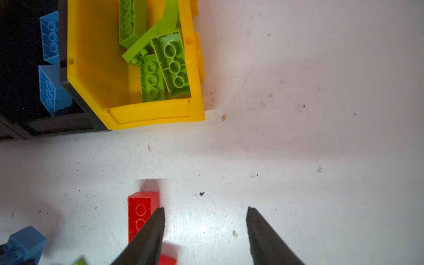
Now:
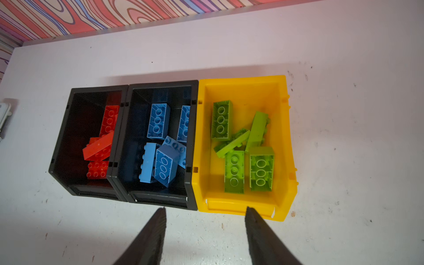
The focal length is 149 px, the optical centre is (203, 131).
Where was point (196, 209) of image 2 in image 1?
[104, 127]
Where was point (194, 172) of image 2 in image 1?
[69, 64]
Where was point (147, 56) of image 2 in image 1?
out of view
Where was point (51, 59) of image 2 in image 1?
out of view
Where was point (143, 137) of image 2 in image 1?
[33, 58]
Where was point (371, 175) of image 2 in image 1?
[306, 57]
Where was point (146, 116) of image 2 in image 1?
[33, 30]
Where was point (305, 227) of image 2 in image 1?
[236, 129]
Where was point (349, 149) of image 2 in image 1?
[283, 32]
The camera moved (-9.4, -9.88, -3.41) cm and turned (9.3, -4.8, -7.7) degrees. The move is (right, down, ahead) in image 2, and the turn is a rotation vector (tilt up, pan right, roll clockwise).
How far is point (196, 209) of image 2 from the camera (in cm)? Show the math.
In image 1: (104, 127)
Lens distortion: small, but non-square pixels can throw off triangulation
Depth ≈ 22.3 cm
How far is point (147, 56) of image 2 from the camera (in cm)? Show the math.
In image 1: out of view, so can't triangulate
Depth ≈ 36.1 cm
